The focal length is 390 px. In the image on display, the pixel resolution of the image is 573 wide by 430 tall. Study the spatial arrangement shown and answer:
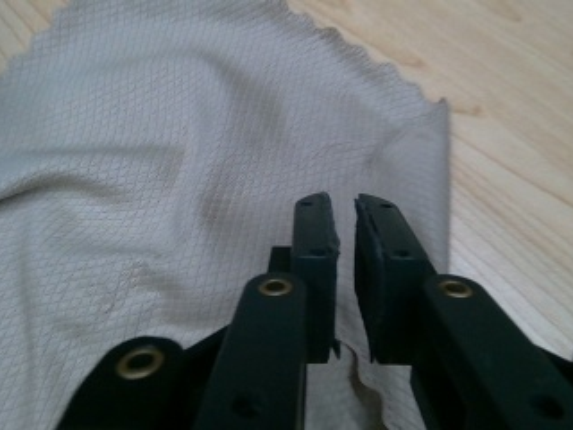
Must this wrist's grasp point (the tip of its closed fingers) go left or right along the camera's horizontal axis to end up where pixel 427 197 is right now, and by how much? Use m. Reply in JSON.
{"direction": "right", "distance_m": 0.036}

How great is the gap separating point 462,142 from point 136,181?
130mm

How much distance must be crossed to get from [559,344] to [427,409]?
0.290ft

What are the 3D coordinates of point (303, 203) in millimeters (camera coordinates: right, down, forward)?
(5, -3, 100)

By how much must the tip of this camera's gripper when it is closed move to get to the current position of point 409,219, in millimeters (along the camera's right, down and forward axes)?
(26, -5, 18)

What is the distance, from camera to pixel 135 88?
168 millimetres

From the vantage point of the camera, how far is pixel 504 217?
141mm

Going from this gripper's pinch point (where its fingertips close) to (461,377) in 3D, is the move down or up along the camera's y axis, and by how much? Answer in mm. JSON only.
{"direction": "down", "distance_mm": 17}

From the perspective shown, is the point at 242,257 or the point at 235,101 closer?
the point at 242,257

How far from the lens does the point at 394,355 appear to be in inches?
3.03

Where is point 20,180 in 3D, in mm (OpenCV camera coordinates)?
(-100, -13, 152)

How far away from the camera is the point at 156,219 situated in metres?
0.146

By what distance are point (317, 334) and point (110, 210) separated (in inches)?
4.08

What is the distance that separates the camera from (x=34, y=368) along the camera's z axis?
5.02 inches

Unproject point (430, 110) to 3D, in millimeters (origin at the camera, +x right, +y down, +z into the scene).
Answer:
(61, -44, 160)

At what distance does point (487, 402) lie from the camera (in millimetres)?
47

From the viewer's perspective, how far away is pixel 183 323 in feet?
0.431

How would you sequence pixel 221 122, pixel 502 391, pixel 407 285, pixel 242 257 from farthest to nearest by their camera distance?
pixel 221 122, pixel 242 257, pixel 407 285, pixel 502 391

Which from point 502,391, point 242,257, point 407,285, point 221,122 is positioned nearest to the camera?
point 502,391

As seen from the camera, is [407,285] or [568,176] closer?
[407,285]

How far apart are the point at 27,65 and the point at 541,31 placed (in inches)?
9.20

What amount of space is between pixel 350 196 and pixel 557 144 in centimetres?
9.1

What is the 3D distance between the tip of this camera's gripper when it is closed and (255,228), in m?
0.041

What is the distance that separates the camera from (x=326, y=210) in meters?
0.096

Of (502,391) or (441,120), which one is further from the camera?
(441,120)

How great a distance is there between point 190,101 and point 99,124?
0.038 meters

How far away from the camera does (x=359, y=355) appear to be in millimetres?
106
